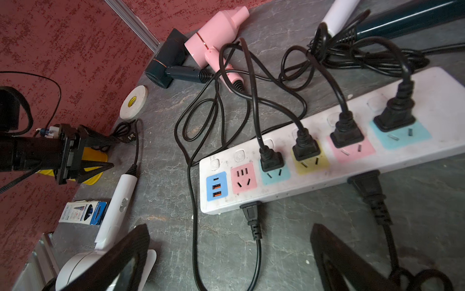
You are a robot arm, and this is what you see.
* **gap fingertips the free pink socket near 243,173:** 12.7 centimetres.
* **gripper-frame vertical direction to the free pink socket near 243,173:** Down.
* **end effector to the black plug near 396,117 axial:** 8.3 centimetres.
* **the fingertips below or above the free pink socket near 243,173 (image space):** Below.
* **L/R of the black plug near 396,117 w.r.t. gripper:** Right.
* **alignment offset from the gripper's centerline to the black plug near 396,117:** Right 15.3 centimetres and up 4.0 centimetres.
